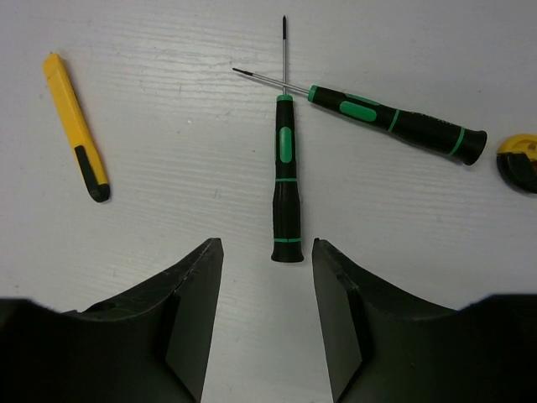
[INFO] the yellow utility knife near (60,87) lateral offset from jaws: left: 13 cm
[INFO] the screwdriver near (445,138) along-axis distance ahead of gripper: 6 cm
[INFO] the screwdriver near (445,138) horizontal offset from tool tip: right: 9 cm
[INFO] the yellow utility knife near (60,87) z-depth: 21 cm
